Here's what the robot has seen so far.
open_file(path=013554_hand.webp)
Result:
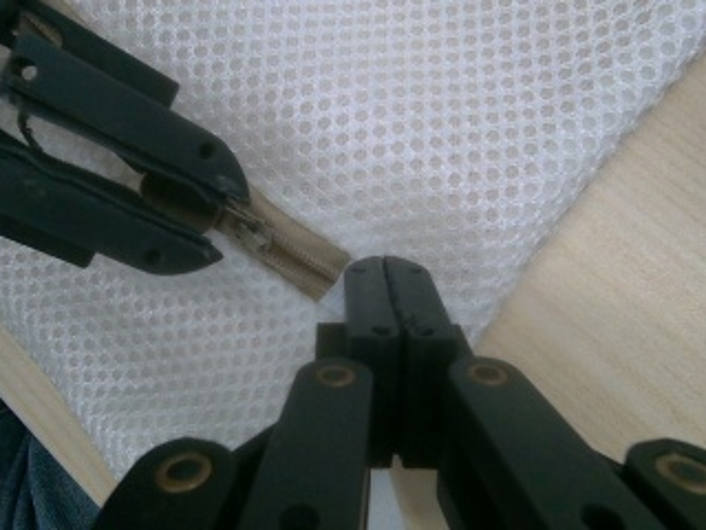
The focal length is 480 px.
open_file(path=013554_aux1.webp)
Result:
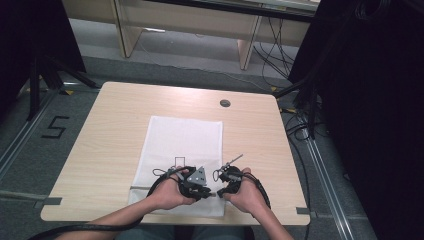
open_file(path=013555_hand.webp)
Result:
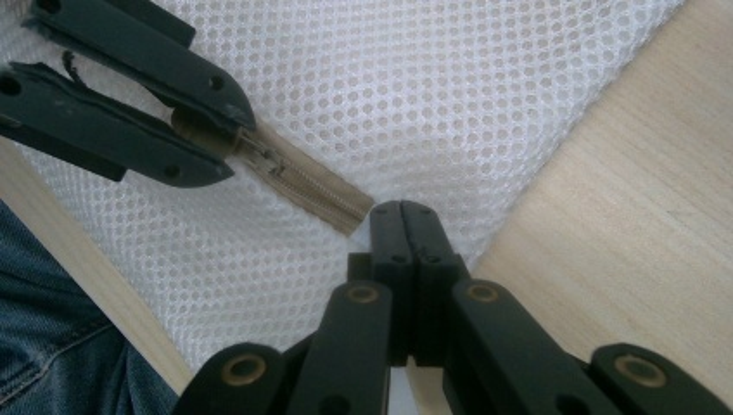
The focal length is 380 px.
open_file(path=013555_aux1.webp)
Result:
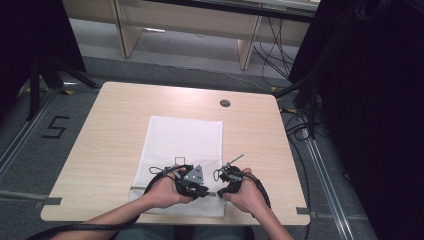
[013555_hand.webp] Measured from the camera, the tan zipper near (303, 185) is 11.0 centimeters away.
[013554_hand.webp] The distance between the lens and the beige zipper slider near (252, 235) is 10.8 centimeters.
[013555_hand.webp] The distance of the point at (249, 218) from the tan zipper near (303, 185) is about 1.9 centimeters.
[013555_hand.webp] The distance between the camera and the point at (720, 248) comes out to 9.8 centimeters.
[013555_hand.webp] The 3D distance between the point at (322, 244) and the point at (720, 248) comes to 10.7 centimeters.
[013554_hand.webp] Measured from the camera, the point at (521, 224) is 10.2 centimeters away.
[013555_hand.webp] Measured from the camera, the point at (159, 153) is 7.5 centimeters away.
